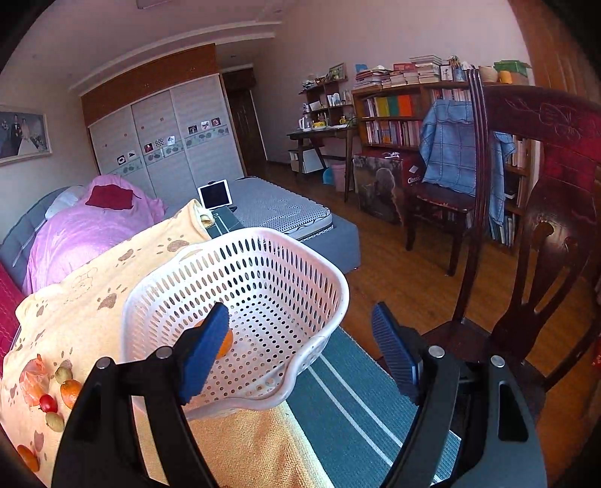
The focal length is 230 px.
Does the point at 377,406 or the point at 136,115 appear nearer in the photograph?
the point at 377,406

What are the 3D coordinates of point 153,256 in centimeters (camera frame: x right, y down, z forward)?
(-26.4, 1.9, 36.3)

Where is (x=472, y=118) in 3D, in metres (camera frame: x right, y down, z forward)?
(0.979, -0.717, 0.864)

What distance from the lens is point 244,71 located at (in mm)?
4135

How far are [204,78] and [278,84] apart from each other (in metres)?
1.35

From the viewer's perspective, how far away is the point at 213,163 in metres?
3.42

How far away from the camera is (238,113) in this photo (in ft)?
15.58

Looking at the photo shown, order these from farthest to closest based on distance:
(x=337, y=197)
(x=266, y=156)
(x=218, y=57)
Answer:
(x=266, y=156) → (x=218, y=57) → (x=337, y=197)

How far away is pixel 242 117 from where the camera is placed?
15.936 feet

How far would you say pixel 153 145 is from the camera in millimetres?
2872

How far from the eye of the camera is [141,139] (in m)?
2.74

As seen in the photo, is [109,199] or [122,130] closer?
[109,199]

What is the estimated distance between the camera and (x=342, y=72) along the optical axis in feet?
6.69

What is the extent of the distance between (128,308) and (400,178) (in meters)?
1.66

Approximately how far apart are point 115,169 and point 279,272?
400.8cm

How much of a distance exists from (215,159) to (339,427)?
152.64 inches

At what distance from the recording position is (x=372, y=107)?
1.83 m

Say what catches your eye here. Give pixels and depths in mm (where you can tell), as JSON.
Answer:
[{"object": "wooden chair", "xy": [545, 210]}, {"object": "white basket", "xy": [259, 398], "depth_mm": 90}]
